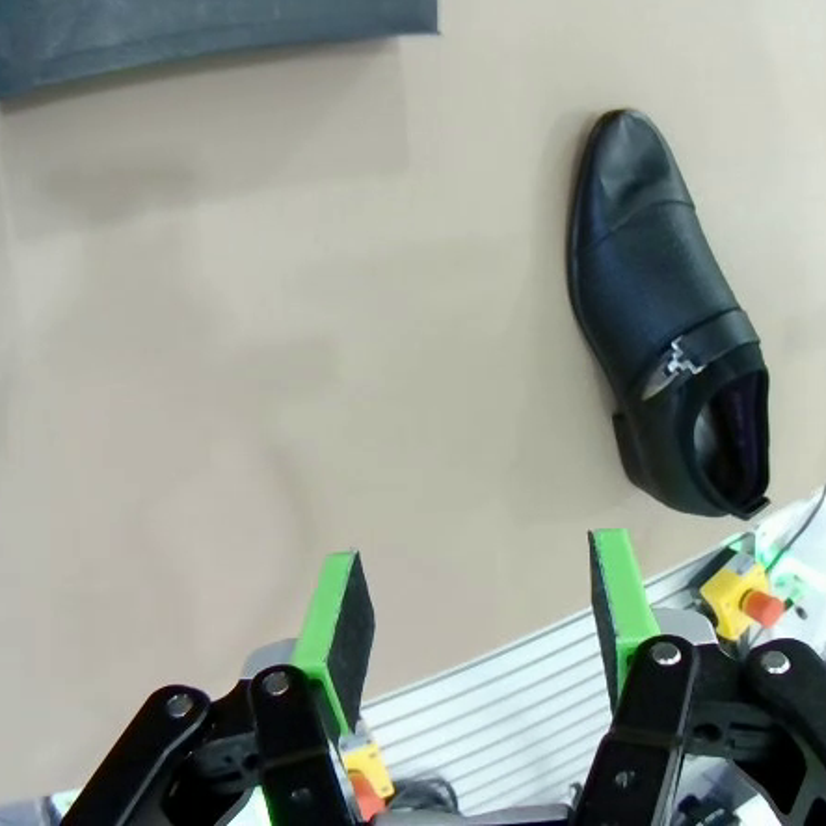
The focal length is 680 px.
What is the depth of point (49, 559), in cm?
31.8
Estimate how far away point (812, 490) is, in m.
0.613
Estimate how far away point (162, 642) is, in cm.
35.7
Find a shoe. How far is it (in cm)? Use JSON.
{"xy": [672, 337], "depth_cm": 39.4}
